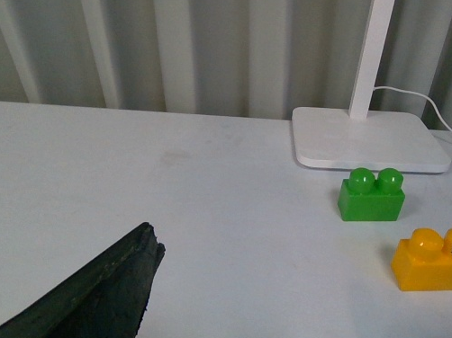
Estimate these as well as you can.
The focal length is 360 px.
[request] Left of the end effector or right of it, where's the yellow block?
[reply] right
[request] What forward distance along the gripper's pointing direction separates the fingertips from the yellow block, in millimetres? Digits only.
[reply] 147
